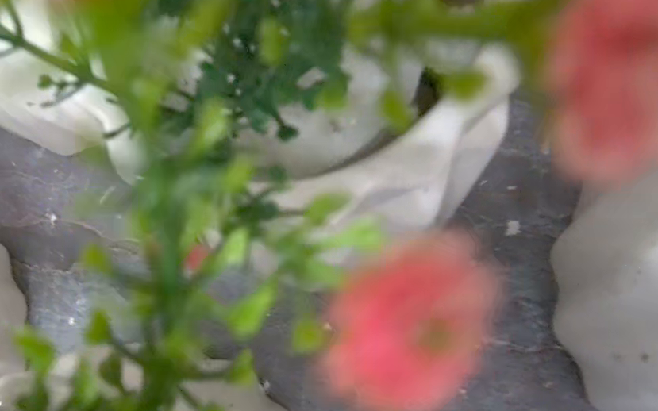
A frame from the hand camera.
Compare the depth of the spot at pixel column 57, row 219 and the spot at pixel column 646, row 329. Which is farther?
spot at pixel column 57, row 219

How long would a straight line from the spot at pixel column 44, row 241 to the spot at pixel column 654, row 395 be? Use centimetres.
17.5

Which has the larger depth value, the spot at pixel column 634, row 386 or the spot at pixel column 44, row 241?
spot at pixel column 44, row 241

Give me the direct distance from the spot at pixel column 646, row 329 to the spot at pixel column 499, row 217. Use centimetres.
6.1

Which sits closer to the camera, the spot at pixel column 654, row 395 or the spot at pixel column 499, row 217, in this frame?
spot at pixel column 654, row 395

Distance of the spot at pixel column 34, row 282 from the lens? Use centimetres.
17.0

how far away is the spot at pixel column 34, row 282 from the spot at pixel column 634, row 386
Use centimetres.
17.2

